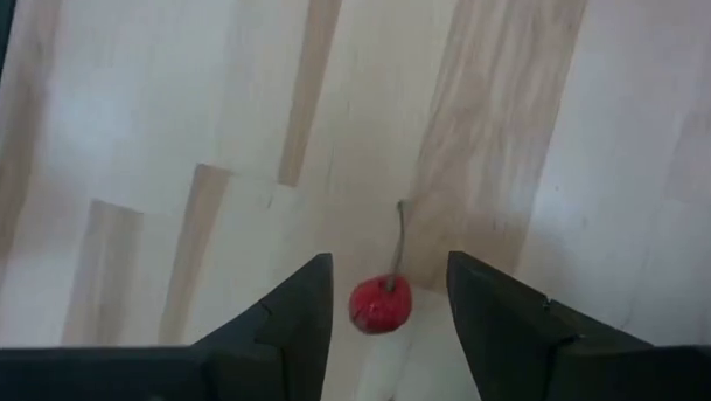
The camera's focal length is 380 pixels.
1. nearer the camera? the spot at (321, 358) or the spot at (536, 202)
The spot at (321, 358)
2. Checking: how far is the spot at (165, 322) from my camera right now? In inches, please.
6.1 inches
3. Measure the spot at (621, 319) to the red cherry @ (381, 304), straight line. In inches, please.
3.5 inches
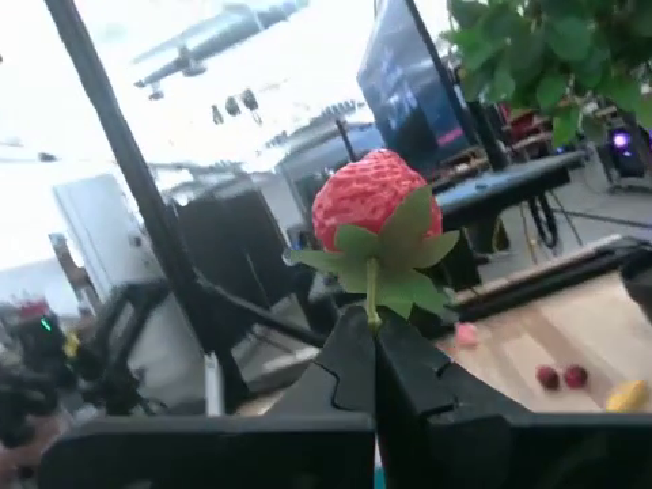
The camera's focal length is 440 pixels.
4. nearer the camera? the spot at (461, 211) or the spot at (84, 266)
The spot at (461, 211)
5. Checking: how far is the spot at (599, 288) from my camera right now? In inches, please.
25.7 inches
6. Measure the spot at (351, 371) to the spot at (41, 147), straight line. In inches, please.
172.7 inches
